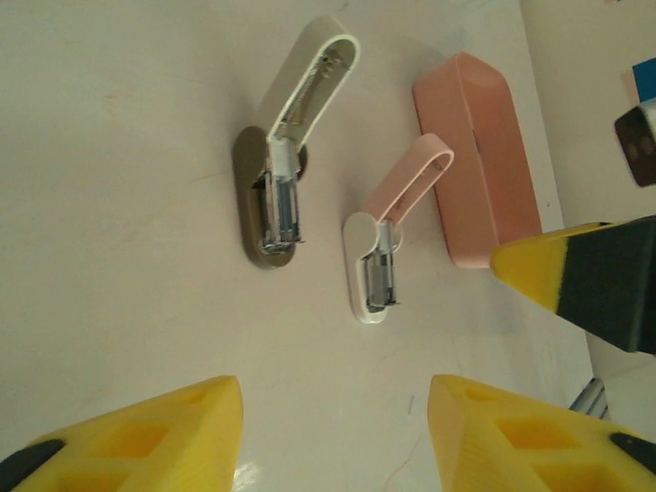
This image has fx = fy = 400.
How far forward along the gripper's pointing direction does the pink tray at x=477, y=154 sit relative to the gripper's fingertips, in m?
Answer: 0.237 m
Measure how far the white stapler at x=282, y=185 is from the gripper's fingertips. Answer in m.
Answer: 0.117 m
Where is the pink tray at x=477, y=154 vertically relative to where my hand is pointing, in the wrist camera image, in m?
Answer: 0.002 m up
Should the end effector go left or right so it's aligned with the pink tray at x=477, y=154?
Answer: right
